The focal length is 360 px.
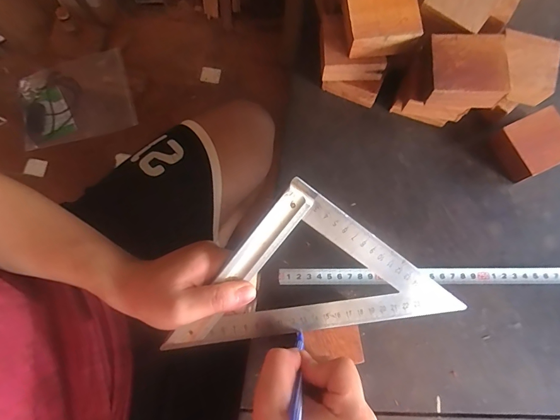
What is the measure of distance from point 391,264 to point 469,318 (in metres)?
0.11

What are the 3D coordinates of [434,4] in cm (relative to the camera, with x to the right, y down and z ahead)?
(13.7, -18.2, 31.8)

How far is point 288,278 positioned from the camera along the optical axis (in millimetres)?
354

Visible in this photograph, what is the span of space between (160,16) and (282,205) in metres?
1.39

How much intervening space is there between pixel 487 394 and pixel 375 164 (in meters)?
0.24

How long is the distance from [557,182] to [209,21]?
1.35 metres

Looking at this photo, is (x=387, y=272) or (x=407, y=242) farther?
(x=407, y=242)

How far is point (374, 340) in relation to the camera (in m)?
0.34

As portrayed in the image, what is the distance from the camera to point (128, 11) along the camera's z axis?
133.3cm

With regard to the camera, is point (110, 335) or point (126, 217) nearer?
point (110, 335)

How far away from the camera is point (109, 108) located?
130.3cm

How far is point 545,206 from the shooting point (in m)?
0.36

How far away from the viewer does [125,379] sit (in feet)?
1.33

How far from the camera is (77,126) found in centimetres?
132.1

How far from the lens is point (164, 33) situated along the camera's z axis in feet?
4.44

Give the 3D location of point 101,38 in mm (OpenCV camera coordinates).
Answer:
(-671, -645, 1356)

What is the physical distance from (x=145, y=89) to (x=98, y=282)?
3.919ft

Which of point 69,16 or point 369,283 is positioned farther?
point 69,16

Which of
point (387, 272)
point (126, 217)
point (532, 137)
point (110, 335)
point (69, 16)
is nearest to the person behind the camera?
point (387, 272)

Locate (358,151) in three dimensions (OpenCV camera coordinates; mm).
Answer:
(83, -62, 379)

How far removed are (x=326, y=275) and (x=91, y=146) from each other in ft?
4.11

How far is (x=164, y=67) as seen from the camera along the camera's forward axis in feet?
4.34

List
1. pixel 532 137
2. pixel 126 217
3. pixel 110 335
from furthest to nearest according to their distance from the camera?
pixel 126 217 → pixel 110 335 → pixel 532 137
